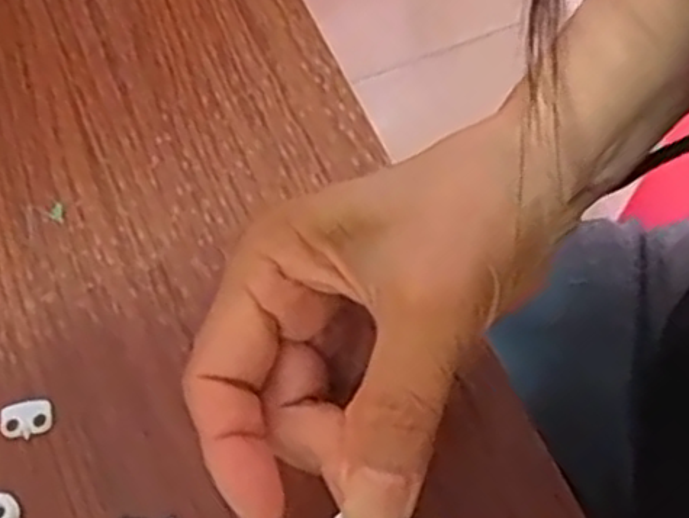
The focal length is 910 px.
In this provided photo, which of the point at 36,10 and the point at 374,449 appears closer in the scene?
the point at 374,449

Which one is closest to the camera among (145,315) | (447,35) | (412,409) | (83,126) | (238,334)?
(412,409)

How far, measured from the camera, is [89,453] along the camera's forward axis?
12.63 inches

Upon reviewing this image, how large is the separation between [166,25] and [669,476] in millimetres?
303

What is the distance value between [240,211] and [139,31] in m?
0.112

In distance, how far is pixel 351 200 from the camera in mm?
249

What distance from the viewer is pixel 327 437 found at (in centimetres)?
24.4

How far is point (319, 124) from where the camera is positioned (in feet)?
1.262

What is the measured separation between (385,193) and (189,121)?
16.5 cm

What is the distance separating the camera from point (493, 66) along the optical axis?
110.4 centimetres

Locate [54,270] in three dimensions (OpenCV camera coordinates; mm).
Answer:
(-117, 5, 358)

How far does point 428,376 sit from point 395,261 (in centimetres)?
3.0

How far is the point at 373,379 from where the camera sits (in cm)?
22.8

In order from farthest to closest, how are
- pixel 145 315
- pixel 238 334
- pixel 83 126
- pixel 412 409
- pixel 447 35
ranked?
pixel 447 35 → pixel 83 126 → pixel 145 315 → pixel 238 334 → pixel 412 409

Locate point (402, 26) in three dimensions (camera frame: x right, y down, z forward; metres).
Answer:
(0.073, -0.298, 1.167)

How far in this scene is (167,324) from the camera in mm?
345

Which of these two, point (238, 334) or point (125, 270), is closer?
point (238, 334)

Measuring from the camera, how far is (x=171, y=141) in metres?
0.385

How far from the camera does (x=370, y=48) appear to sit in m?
1.164

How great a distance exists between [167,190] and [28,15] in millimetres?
125

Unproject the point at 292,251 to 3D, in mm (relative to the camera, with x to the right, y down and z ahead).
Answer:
(-14, -2, 242)

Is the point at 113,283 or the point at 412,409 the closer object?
the point at 412,409

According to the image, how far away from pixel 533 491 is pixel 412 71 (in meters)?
0.843
